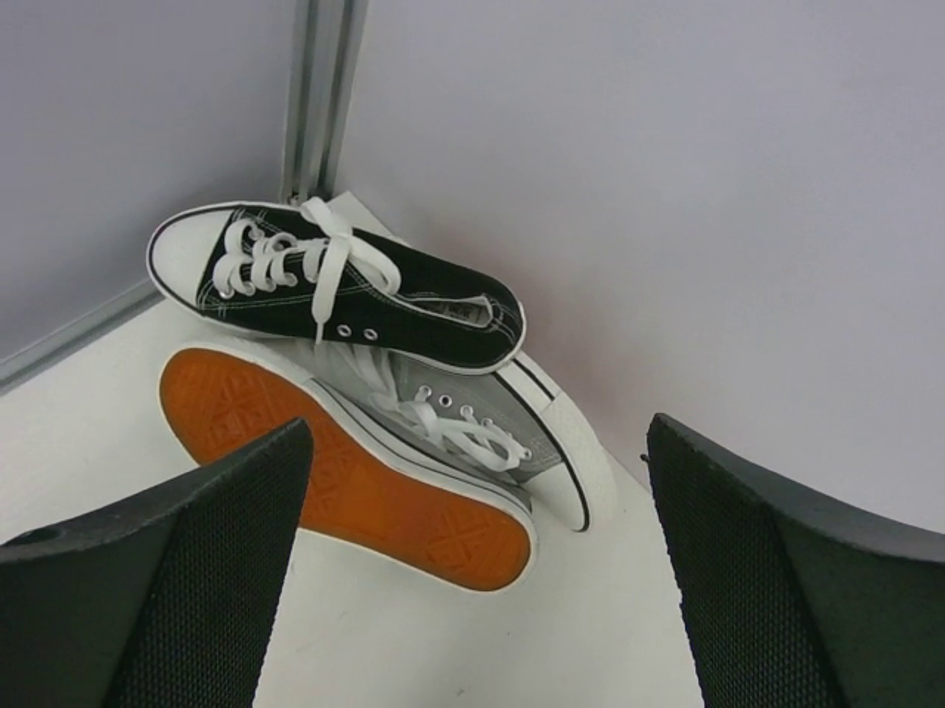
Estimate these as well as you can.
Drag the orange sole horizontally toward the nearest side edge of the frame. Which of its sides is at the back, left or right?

right

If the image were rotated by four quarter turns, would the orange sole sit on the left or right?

left

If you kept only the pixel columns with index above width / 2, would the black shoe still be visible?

no

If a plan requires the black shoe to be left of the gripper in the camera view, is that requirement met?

yes

